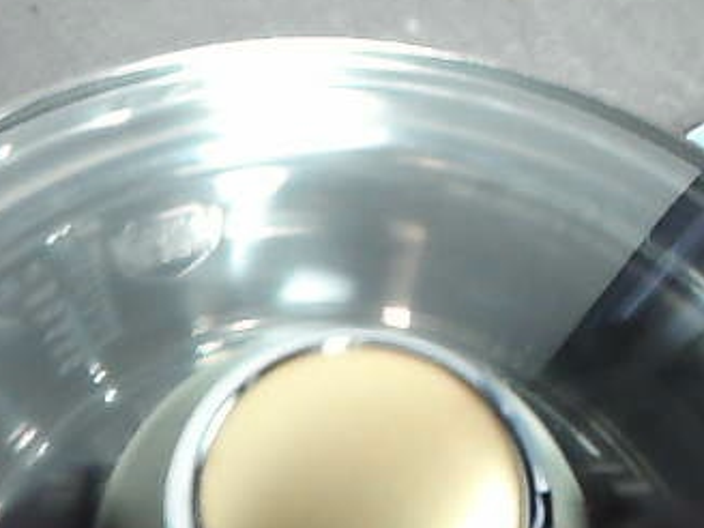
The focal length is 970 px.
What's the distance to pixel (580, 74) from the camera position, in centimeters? It's roughly 41.4 cm from the lens.
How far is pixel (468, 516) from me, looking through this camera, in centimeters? Close to 9.2 cm.
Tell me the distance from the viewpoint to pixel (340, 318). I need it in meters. 0.247 m.
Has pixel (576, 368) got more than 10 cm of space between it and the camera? Yep.
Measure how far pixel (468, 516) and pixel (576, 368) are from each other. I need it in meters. Looks like 0.149 m.
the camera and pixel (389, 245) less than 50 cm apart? Yep.
